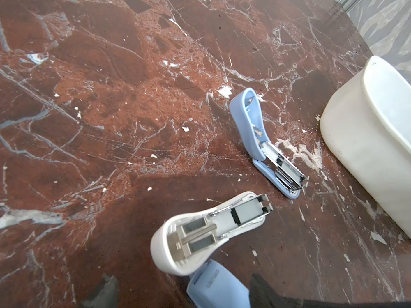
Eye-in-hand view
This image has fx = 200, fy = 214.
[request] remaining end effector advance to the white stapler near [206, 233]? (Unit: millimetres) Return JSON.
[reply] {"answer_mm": 36}
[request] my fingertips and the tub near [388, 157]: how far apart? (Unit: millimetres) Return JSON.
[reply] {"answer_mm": 262}
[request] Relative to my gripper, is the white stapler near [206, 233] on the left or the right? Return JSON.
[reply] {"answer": "right"}
